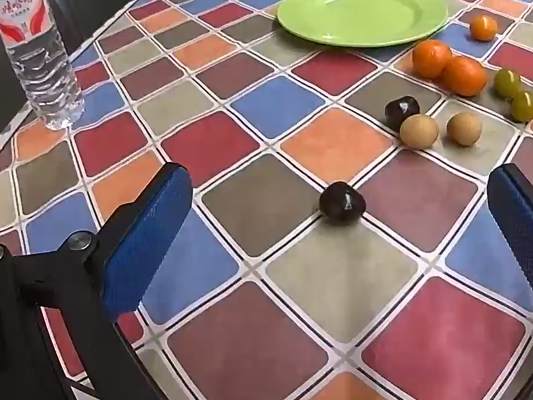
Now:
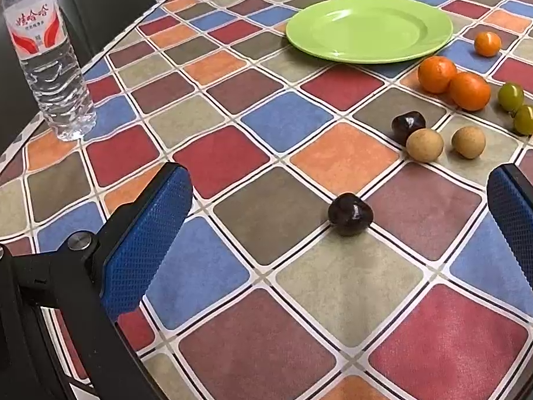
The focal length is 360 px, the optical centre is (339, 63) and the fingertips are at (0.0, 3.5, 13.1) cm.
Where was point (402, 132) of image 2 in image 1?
[396, 118]
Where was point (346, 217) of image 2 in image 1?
[338, 207]
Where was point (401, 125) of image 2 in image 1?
[394, 110]
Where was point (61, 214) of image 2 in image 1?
[49, 206]
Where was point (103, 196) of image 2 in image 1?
[91, 186]
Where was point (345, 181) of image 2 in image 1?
[337, 169]
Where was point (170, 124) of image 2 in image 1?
[158, 111]
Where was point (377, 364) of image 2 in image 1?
[370, 360]
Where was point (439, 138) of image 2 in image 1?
[433, 124]
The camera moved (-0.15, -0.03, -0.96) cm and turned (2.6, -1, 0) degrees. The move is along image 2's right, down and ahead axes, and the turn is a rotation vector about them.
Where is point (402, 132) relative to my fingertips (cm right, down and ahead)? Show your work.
In image 1: (396, 118)
Lens distortion: small
Corrected for the turn = (396, 118) rotated by (-2.6, 1, 0) degrees = (403, 135)
Shift in y = 135 - 132 = 3 px, too small to triangulate
Depth by eye ≈ 28.8 cm
Right of the camera ≈ 5.1 cm
Down from the camera ≈ 5.7 cm
Offset = (right, down, depth) - fingertips = (5.1, 5.7, 28.8) - (0.0, 3.5, 13.1) = (5.1, 2.2, 15.7) cm
If I closed now, would that point be between the fingertips? no
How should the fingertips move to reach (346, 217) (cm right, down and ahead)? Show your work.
In image 1: (338, 207)
Lens distortion: small
Corrected for the turn = (338, 207) rotated by (-2.6, 1, 0) degrees = (344, 226)
Shift in y = 226 - 217 = 9 px, too small to triangulate
Depth by eye ≈ 21.1 cm
Right of the camera ≈ 0.4 cm
Down from the camera ≈ 9.6 cm
Offset = (right, down, depth) - fingertips = (0.4, 9.6, 21.1) - (0.0, 3.5, 13.1) = (0.4, 6.1, 8.0) cm
If I closed now, would that point be between the fingertips? no
